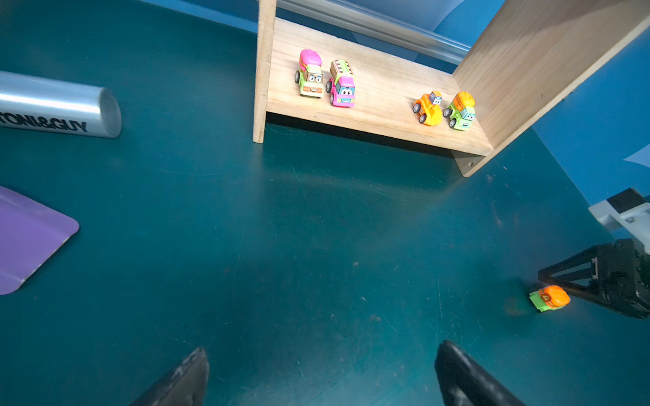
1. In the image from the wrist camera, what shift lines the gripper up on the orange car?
Needs 0.163 meters right and 0.084 meters up to point at the orange car.
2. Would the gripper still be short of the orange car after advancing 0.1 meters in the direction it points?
Yes
